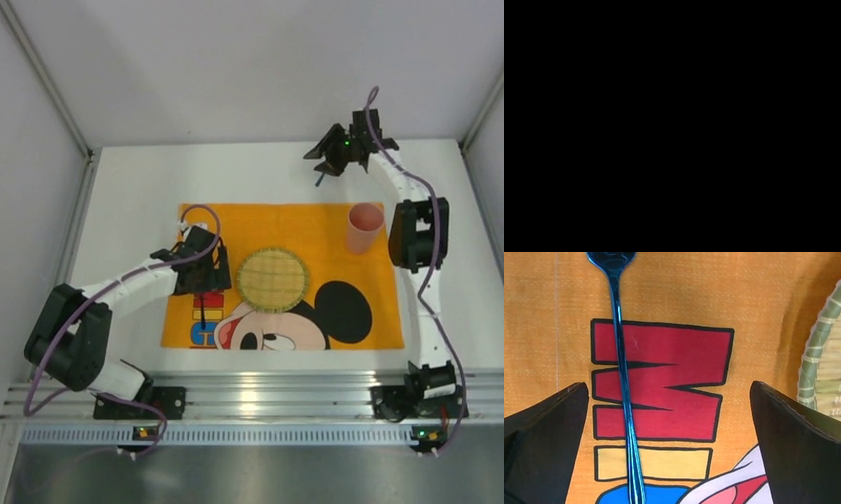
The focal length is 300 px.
1. Robot hand: nearer to the blue metal fork seen at 618,321 or to the orange Mickey Mouse placemat seen at 722,261?
blue metal fork
